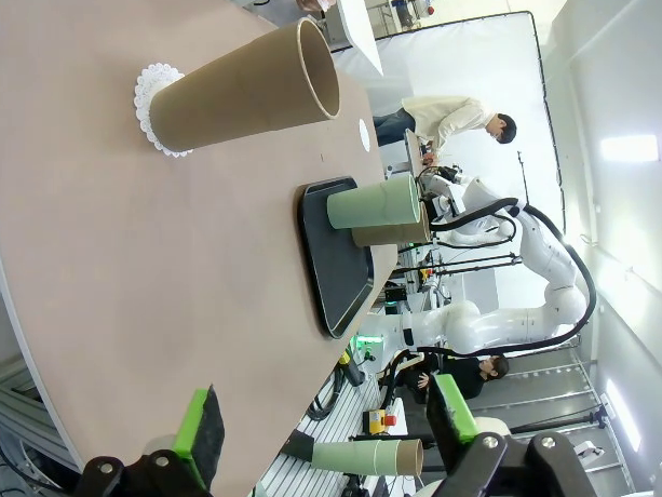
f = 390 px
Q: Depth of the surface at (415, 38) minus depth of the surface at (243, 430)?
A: around 281.5cm
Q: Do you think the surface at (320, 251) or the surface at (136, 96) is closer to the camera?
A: the surface at (136, 96)
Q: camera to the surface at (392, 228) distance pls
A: around 79.8cm
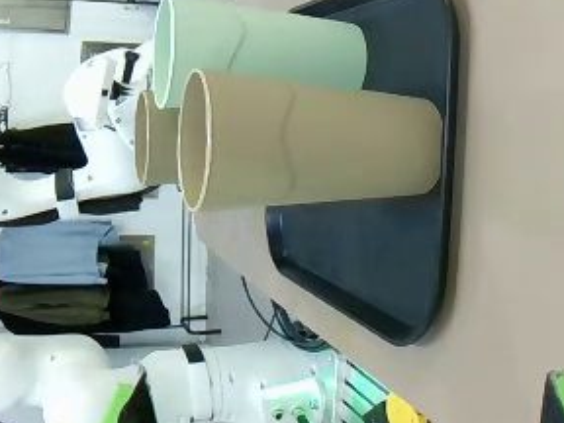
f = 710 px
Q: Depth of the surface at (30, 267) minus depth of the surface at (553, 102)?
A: around 358.7cm
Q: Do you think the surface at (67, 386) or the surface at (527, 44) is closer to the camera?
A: the surface at (527, 44)
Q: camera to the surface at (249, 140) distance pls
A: around 38.9cm
